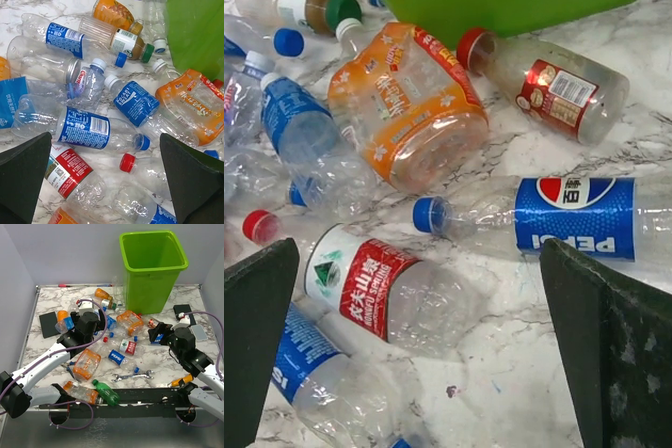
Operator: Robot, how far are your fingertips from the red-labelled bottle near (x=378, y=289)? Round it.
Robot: 17 cm
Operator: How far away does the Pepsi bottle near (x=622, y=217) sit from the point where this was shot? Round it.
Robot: 26 cm
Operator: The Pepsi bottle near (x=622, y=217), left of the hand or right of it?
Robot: Right
